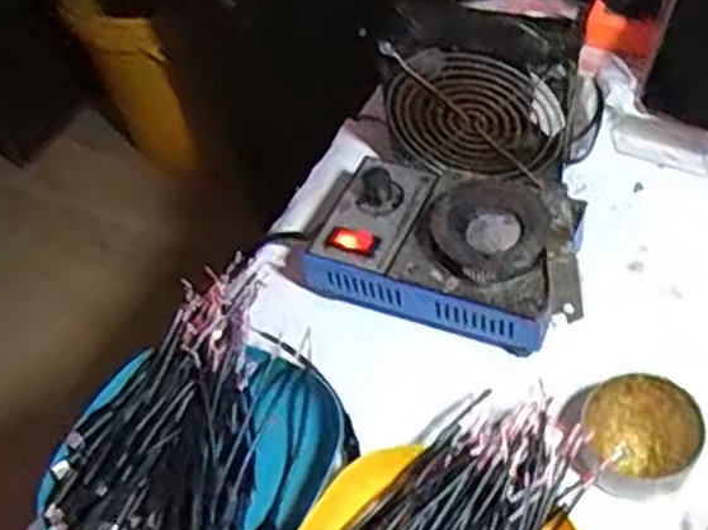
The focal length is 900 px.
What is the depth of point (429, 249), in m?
0.52
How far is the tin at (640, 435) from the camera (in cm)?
47.7
